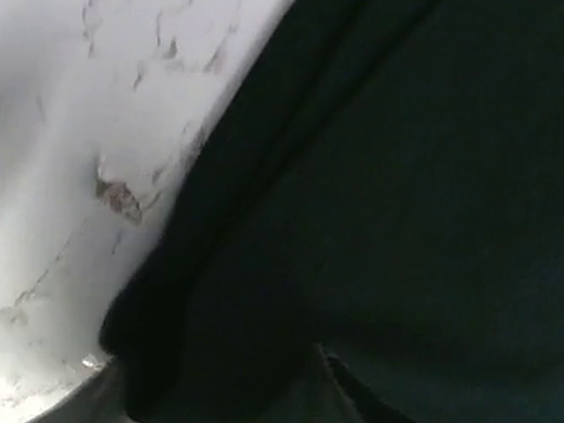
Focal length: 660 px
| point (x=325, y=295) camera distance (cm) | 14.8 |
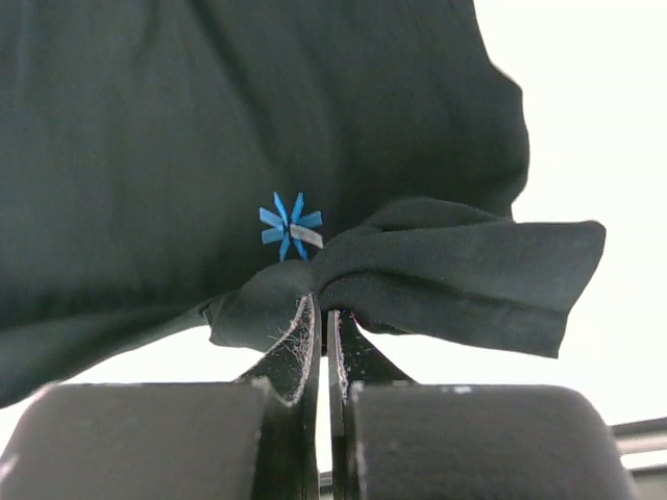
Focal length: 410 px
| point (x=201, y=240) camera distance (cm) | 32.6 |
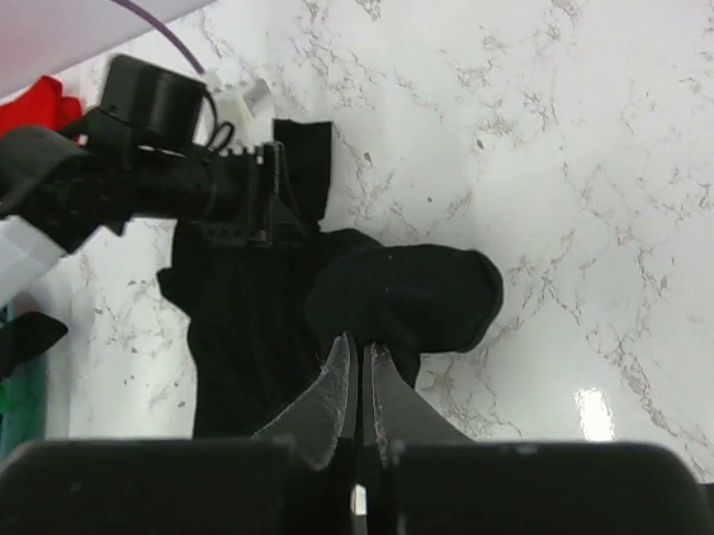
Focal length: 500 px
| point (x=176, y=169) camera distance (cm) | 40.8 |
